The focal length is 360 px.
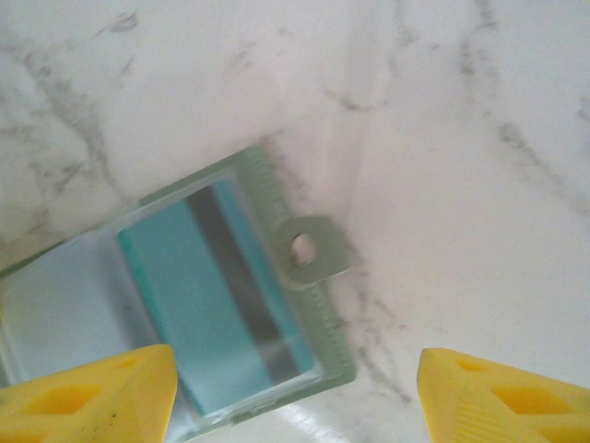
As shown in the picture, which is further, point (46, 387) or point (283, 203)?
point (283, 203)

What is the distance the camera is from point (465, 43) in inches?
5.51

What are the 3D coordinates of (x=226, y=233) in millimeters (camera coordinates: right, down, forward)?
(-28, 4, 147)

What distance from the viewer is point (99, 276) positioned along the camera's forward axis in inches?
5.89

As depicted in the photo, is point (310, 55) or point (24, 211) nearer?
point (310, 55)

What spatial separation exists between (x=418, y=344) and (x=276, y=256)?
68 millimetres

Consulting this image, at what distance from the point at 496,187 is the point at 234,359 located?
125 mm

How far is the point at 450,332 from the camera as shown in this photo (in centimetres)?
14.5

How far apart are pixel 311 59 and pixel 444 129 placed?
6.1 cm

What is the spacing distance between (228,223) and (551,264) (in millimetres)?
127

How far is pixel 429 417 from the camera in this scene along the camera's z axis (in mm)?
87

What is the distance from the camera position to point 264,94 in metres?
0.152

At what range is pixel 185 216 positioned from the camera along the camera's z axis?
14.9 centimetres

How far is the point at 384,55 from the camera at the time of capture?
145mm

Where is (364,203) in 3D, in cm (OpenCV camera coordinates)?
(2.8, -0.9, 14.8)

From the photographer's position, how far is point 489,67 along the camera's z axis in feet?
0.456

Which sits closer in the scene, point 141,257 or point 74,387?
point 74,387

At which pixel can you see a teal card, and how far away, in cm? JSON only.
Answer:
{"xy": [217, 305], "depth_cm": 14.8}
